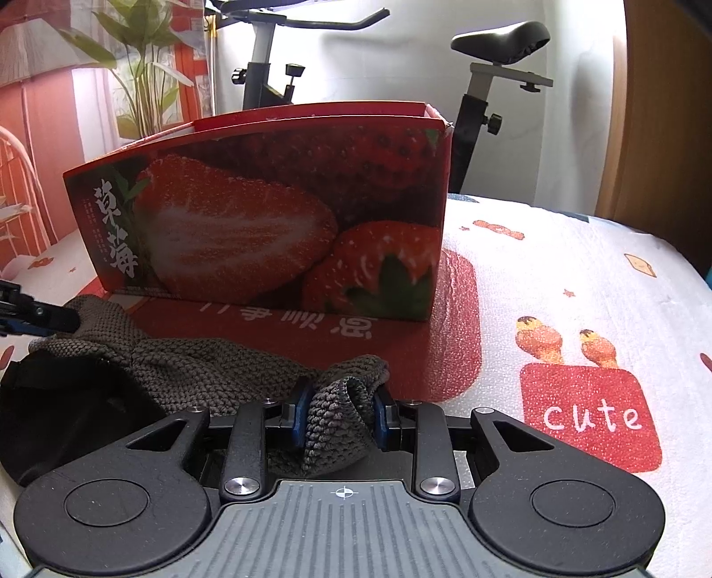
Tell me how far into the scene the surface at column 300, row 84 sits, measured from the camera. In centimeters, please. ~95 centimeters.
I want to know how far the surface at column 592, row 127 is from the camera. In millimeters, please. ~432 millimeters.
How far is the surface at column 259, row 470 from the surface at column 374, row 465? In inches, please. ~3 inches.
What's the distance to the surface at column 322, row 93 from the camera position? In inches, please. ~38 inches.
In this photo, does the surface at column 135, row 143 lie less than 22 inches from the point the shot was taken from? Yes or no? Yes.
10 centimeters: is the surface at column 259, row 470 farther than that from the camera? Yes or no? No.
